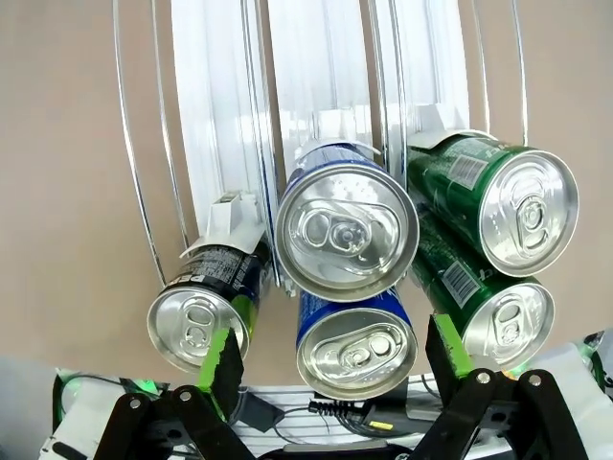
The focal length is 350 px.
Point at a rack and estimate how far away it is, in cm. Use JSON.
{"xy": [278, 74], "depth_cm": 22.3}
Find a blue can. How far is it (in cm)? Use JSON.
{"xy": [356, 347], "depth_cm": 14.0}
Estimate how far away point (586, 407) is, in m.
0.365
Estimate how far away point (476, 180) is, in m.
0.125
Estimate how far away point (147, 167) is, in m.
0.253
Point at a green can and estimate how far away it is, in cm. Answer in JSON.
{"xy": [508, 196], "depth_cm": 11.7}
